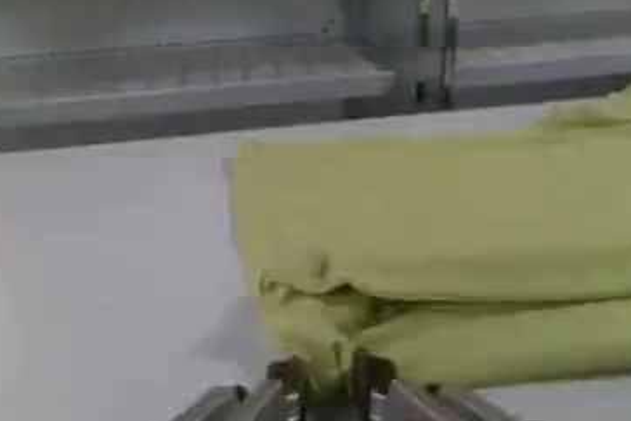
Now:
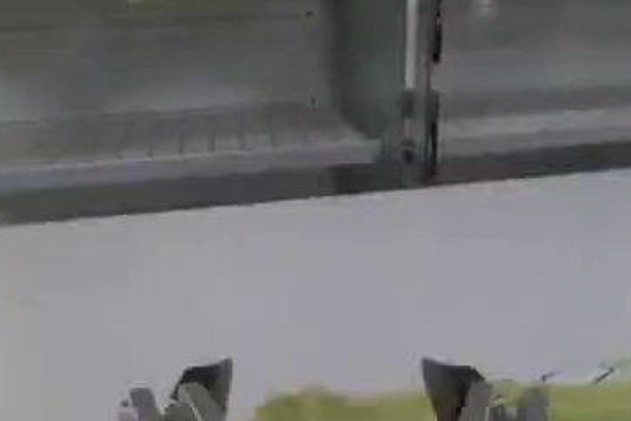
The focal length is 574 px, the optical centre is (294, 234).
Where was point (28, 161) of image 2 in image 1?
[21, 96]
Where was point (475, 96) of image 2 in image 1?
[501, 24]
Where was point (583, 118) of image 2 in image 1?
[618, 46]
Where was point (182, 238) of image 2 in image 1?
[160, 169]
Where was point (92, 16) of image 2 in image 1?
out of view
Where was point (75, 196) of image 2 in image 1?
[77, 135]
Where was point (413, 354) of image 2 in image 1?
hidden
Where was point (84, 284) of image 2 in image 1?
[44, 219]
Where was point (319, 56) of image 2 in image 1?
out of view
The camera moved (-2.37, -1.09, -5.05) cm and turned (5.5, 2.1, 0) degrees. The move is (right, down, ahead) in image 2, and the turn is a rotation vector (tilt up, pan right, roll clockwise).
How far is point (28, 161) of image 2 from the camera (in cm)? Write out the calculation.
Match in image 1: (21, 96)
Lens distortion: small
Corrected for the turn = (21, 96) rotated by (-5.5, -2.1, 0) degrees = (0, 151)
Shift in x = 0 - 28 = -28 px
Pixels from centre = 0 - 294 = -294 px
Depth = (focal length * move right - pixels from centre * move ahead) / shift = (574 * (-2.37) - (-294) * (-5.05)) / (-28) = (-1360.38 - 1484.7) / (-28) = -2845.08 / (-28) = 101.6 cm
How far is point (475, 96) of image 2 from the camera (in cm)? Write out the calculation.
Match in image 1: (501, 24)
Lens distortion: small
Corrected for the turn = (501, 24) rotated by (-5.5, -2.1, 0) degrees = (472, 87)
Shift in y = 87 - 96 = -9 px, too small to triangulate
Depth by eye: about 144.1 cm
